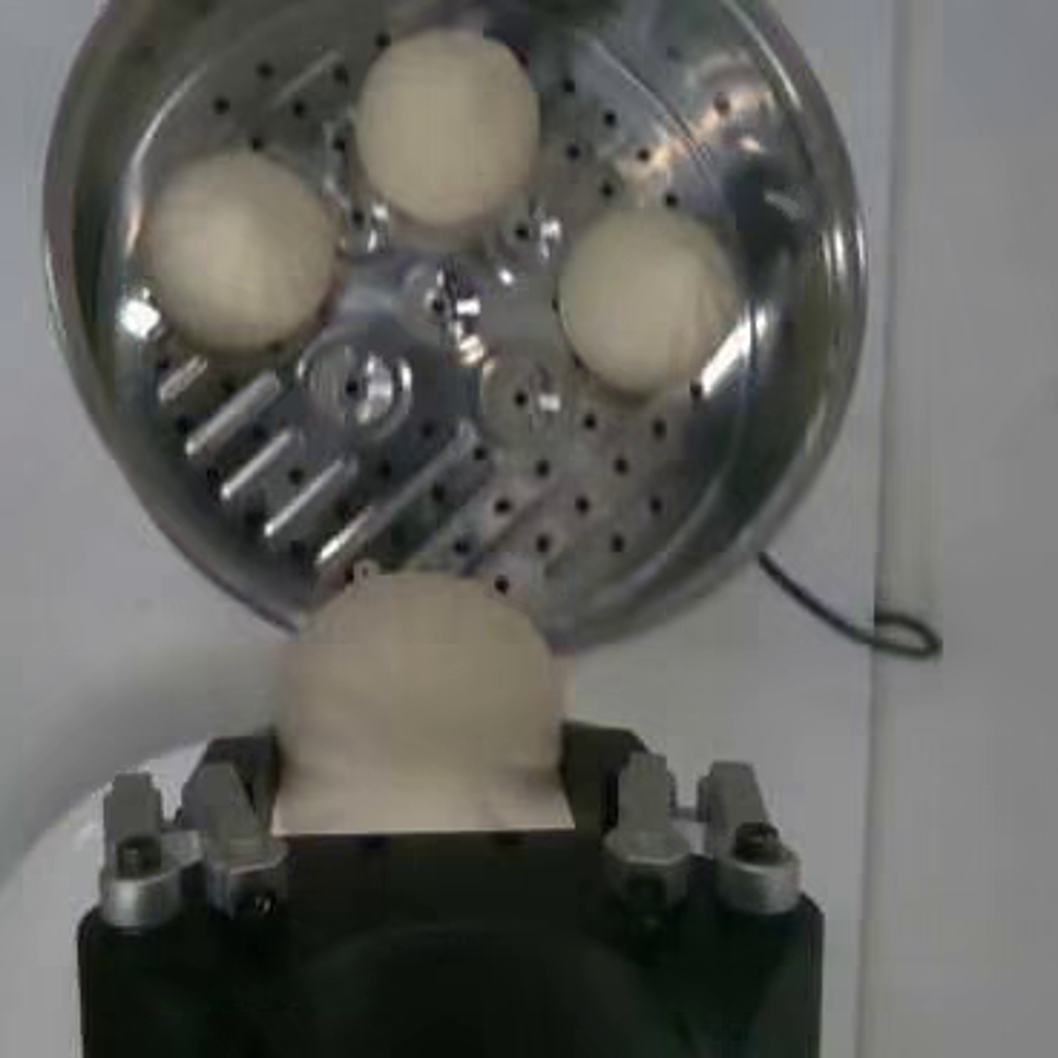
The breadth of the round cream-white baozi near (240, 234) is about 70 millimetres.
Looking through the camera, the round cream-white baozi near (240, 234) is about 348 millimetres away.
